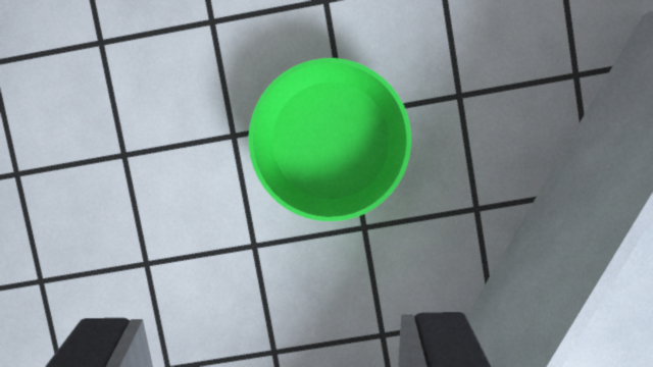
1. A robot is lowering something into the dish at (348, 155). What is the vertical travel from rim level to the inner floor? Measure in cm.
Roughly 1.9 cm
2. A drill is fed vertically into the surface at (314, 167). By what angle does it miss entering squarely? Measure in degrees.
Roughly 0 deg
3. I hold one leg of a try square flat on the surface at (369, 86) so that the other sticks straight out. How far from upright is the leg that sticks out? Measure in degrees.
Roughly 71 deg
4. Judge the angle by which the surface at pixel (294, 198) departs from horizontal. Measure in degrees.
Roughly 73 deg
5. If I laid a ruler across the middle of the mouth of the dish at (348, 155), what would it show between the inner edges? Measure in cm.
Roughly 6.5 cm
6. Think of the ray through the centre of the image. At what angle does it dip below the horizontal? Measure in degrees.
Roughly 85 deg
